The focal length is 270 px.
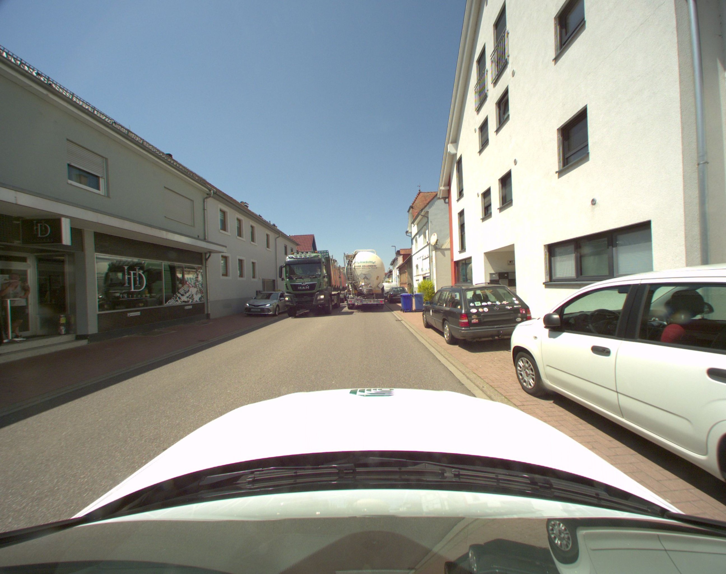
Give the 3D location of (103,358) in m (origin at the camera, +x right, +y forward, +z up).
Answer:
(-6.36, 6.54, -1.75)

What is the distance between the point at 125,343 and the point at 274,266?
16.9 metres

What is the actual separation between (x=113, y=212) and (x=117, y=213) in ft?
0.52

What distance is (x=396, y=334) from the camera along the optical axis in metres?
8.49

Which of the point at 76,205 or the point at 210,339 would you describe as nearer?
the point at 76,205

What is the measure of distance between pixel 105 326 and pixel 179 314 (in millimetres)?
3415

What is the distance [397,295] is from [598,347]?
2167 centimetres

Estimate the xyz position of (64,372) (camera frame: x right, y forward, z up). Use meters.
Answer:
(-6.17, 5.52, -1.76)

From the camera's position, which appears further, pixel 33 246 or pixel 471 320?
pixel 33 246

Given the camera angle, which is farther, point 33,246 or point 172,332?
point 172,332

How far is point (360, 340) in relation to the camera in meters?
7.70

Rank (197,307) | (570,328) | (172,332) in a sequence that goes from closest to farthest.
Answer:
(570,328), (172,332), (197,307)

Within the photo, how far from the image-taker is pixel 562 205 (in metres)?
6.99

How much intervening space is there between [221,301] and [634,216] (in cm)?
1694

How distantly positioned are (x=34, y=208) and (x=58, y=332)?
4.18 meters

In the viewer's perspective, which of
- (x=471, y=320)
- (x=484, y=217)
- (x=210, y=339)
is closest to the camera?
(x=471, y=320)

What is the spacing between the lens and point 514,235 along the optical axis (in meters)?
9.32

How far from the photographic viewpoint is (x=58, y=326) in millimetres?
8133

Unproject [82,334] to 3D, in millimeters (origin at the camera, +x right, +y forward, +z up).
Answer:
(-8485, 8076, -1442)

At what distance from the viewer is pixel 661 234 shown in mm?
4650

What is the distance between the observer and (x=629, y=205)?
520 centimetres

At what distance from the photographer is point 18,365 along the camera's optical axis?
19.9 feet

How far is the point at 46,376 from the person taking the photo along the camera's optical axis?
5.27 metres
